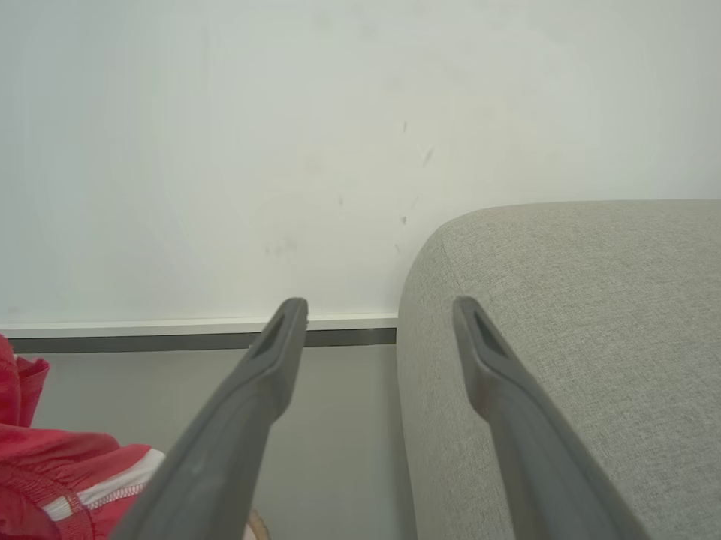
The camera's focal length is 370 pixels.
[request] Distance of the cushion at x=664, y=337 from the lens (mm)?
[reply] It's 190 millimeters away.
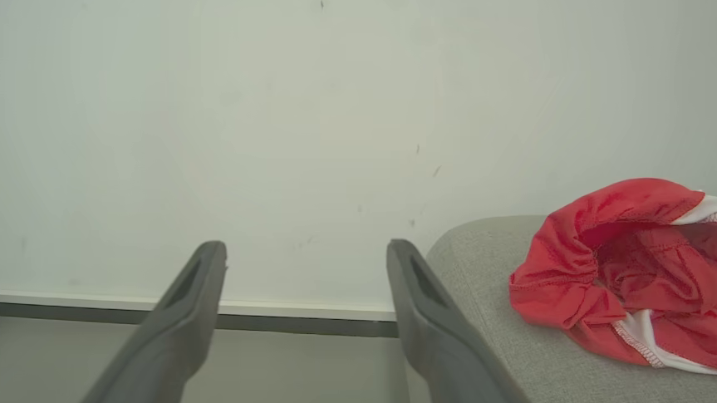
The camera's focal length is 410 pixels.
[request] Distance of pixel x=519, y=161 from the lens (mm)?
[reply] It's 660 millimeters away.
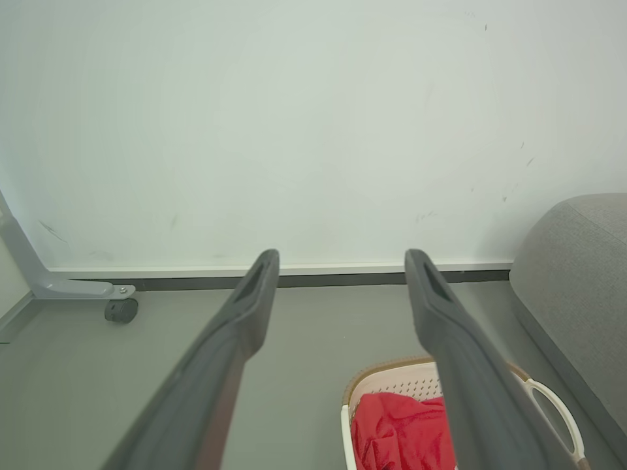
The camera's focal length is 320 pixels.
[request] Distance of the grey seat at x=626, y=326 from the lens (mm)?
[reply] It's 409 millimeters away.
